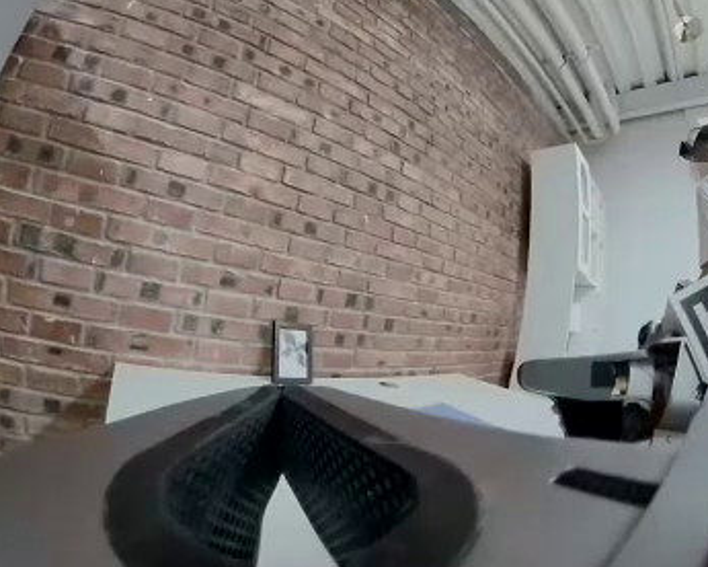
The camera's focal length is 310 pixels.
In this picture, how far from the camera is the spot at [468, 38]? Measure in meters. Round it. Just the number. 1.34
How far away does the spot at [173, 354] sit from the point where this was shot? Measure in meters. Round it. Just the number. 0.62
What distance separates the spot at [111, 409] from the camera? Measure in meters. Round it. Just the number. 0.38
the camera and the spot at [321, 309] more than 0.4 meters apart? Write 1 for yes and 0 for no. 1
